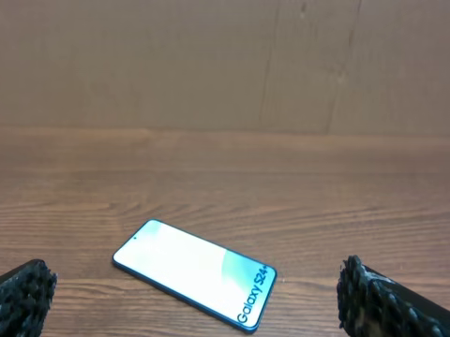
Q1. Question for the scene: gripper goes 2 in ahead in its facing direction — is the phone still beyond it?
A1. Yes.

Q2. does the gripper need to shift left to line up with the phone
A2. No.

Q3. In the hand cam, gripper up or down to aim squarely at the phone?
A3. Down.

